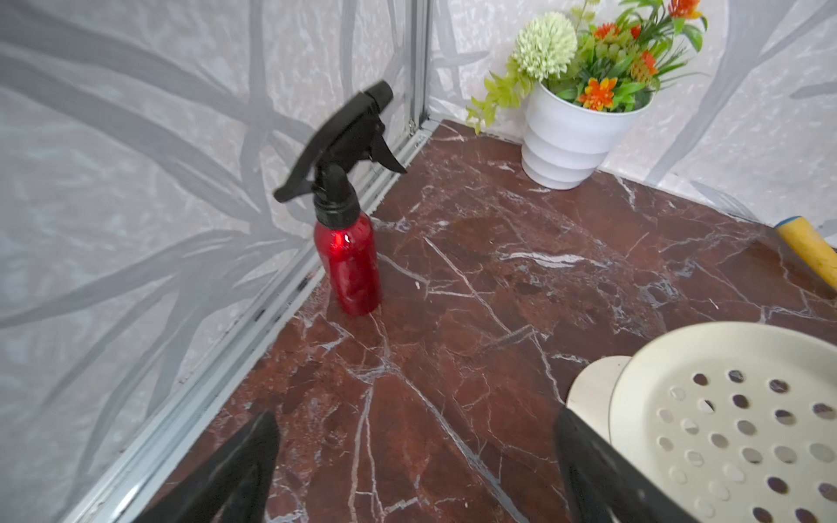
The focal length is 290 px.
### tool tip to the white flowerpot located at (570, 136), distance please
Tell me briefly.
Distance is 34.4 centimeters.

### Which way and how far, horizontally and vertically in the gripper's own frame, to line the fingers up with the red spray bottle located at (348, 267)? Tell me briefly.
Go 5.5 centimeters left and 2.4 centimeters down.

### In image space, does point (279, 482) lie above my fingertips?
No.

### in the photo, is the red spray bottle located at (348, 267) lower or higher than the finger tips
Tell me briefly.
In the photo, the red spray bottle located at (348, 267) appears higher than the finger tips.

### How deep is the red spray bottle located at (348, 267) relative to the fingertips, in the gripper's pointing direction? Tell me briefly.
14.7 centimeters more.

